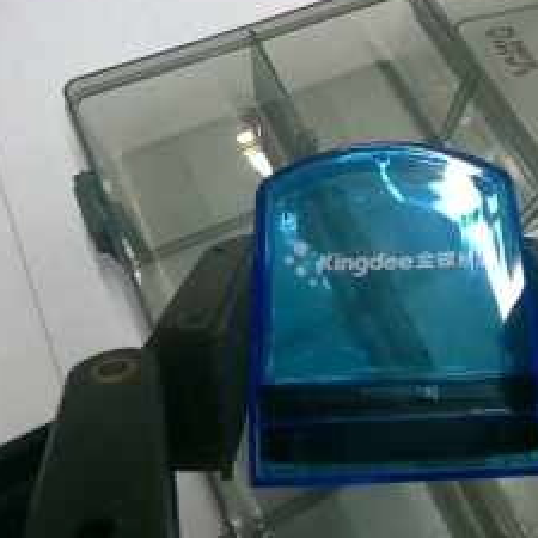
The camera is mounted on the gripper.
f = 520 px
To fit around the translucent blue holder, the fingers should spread 4.3 cm.
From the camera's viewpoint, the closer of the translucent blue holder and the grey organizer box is the translucent blue holder.
